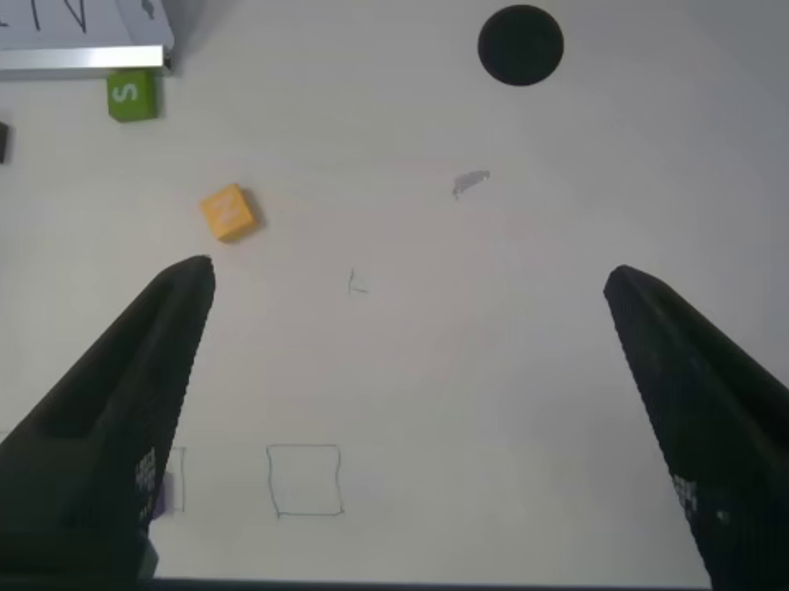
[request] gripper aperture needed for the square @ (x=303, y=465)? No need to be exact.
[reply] 0.05 m.
